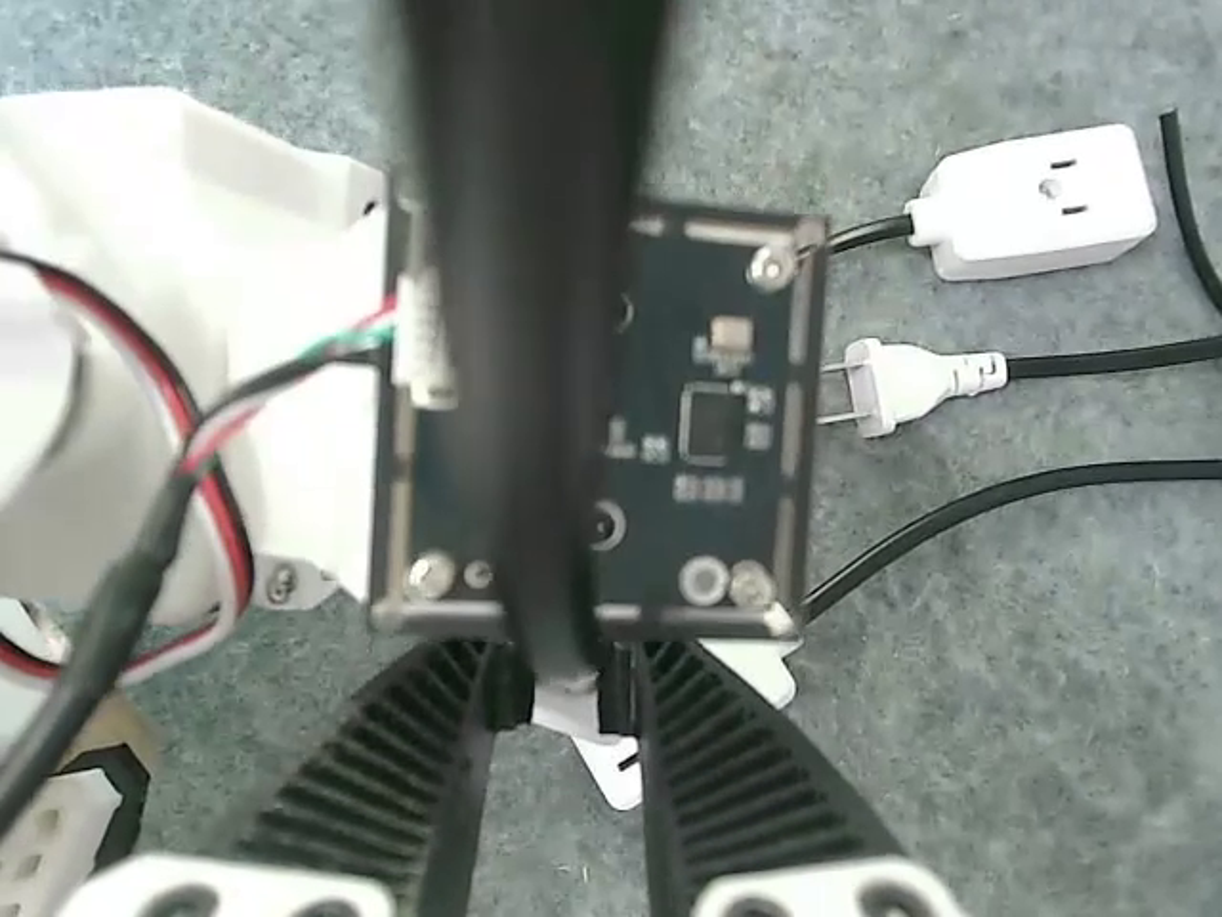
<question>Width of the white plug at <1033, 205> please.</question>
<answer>32 mm</answer>
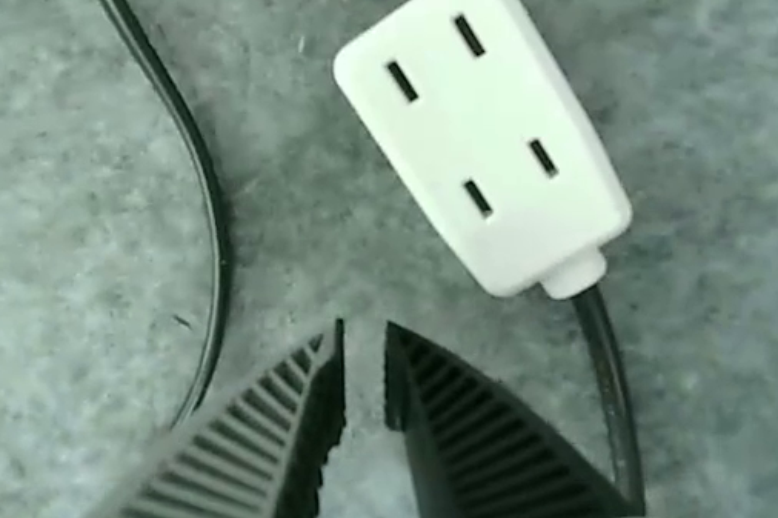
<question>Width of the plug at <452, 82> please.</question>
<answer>29 mm</answer>
